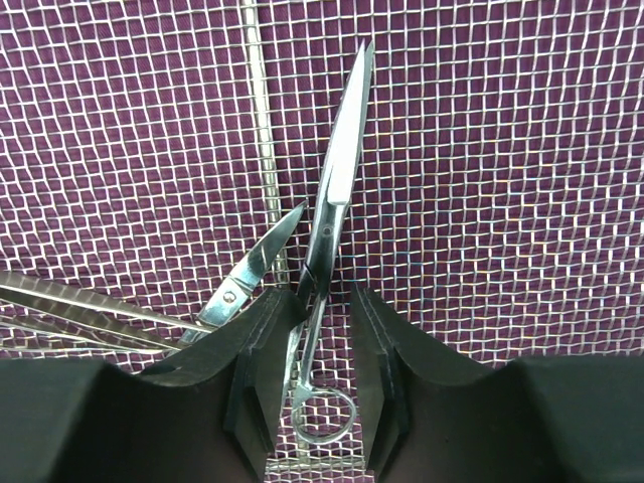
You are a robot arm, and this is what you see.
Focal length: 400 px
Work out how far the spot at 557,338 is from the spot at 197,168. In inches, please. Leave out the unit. 6.1
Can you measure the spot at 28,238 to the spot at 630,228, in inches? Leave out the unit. 8.7
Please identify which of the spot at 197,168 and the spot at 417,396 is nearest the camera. spot at 417,396
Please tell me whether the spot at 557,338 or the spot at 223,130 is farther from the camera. spot at 557,338
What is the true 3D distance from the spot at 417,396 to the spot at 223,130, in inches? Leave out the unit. 4.2
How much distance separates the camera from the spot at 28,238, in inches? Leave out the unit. 5.8
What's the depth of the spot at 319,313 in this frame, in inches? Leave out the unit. 5.9
